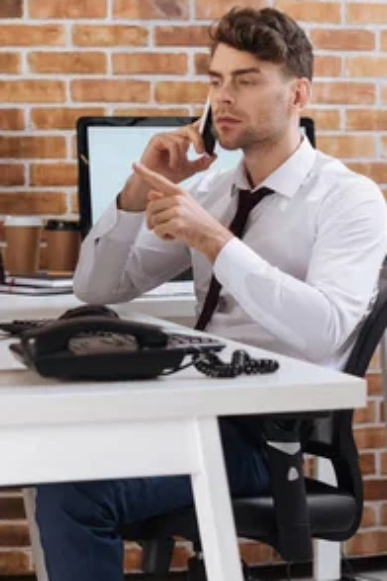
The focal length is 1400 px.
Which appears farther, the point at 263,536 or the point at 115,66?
the point at 115,66

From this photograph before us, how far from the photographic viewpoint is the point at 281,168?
2639 mm

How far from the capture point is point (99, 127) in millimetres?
3320

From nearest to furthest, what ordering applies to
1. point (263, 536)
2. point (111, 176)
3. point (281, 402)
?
point (281, 402) < point (263, 536) < point (111, 176)

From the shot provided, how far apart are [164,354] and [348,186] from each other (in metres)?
0.88

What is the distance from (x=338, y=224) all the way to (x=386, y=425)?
1092 mm

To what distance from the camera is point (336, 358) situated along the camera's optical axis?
2553 mm

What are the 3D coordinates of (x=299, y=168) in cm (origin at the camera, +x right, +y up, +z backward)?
(20, 23, -264)

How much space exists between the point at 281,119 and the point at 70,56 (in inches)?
42.9

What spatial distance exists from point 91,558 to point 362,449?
180 centimetres

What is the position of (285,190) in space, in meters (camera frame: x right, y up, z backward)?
(0.17, 0.19, -2.63)

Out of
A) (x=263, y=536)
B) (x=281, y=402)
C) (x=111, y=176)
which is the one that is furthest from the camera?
(x=111, y=176)

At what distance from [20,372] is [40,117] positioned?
176 centimetres

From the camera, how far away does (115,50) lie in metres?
3.59

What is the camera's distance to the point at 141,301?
3069mm

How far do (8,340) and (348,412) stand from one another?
26.5 inches

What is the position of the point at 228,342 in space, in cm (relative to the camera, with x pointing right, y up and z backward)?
(5, -8, -220)

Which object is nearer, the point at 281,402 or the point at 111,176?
the point at 281,402

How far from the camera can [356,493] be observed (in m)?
2.51

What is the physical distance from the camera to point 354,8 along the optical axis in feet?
12.3

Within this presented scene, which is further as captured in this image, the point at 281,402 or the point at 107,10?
the point at 107,10

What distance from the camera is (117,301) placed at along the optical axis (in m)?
2.86

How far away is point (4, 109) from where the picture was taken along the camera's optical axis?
355cm
